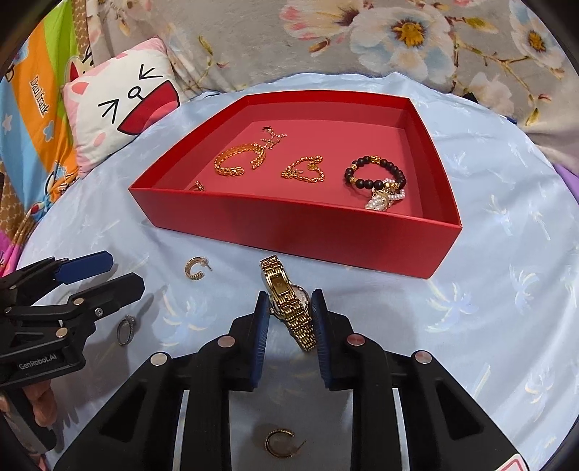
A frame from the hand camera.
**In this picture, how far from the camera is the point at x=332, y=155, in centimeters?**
Roughly 22.3 cm.

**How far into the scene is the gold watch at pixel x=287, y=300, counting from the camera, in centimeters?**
Looks like 12.3 cm.

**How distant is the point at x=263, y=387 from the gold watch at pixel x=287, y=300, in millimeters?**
Around 50 mm.

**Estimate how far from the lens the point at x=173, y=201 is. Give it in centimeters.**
Its depth is about 14.5 cm.

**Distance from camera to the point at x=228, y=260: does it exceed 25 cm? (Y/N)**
N

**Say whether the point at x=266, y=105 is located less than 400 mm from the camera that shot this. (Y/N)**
Y

